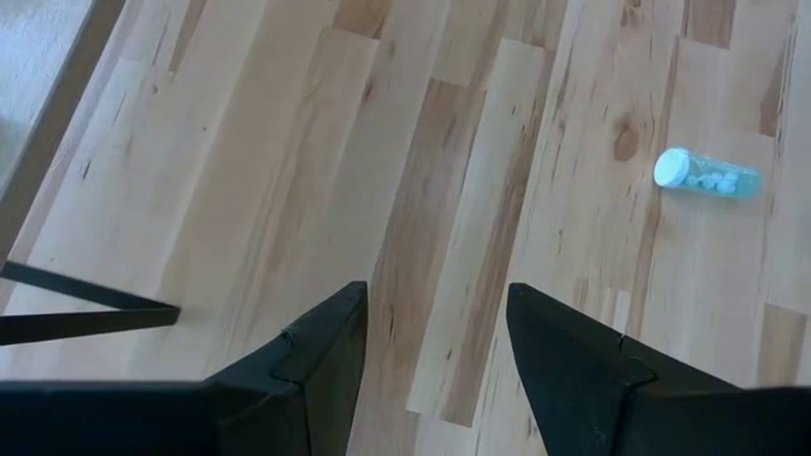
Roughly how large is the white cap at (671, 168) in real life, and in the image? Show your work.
True size ≈ 2.6 cm
Edge pixels: (671, 148), (671, 186)
Size in the image = 186 − 148 = 38 px
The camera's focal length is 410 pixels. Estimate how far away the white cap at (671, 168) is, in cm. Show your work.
Distance = focal length × true size / size in the image = 410 × 2.6 / 38 = 28.1 cm
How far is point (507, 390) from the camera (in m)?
0.265
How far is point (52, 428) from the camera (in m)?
0.034
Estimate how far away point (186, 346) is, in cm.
25.9
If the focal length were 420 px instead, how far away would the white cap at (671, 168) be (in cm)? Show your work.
Distance = focal length × true size / size in the image = 420 × 2.6 / 38 = 28.7 cm
